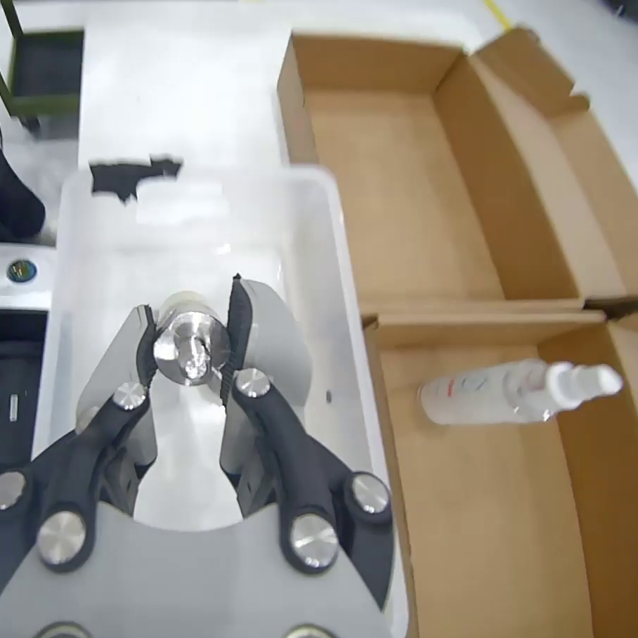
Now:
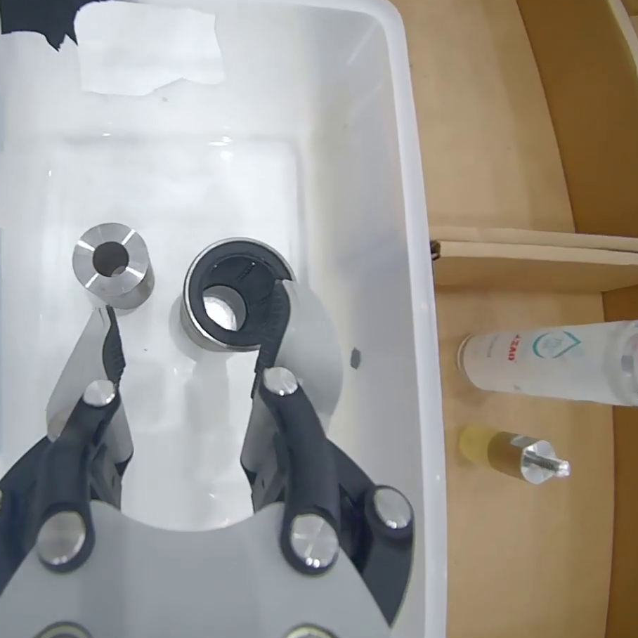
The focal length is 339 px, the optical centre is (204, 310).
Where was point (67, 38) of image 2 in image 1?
[131, 196]
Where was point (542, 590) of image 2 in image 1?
[521, 601]
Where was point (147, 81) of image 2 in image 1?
[178, 216]
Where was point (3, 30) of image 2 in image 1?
[92, 191]
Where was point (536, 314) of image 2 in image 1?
[478, 363]
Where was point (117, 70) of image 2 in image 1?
[159, 211]
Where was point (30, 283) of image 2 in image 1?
[92, 352]
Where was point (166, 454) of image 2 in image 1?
[193, 483]
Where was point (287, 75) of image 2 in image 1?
[269, 209]
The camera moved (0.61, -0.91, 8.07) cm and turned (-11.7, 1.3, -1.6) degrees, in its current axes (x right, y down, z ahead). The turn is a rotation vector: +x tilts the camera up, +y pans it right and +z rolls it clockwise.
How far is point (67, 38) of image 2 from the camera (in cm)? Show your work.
Same point in image 1: (131, 196)
Lens distortion: too large to triangulate
Depth ≈ 15.7 cm
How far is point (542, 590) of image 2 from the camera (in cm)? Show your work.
Same point in image 1: (521, 601)
Lens distortion: too large to triangulate
Depth ≈ 20.6 cm
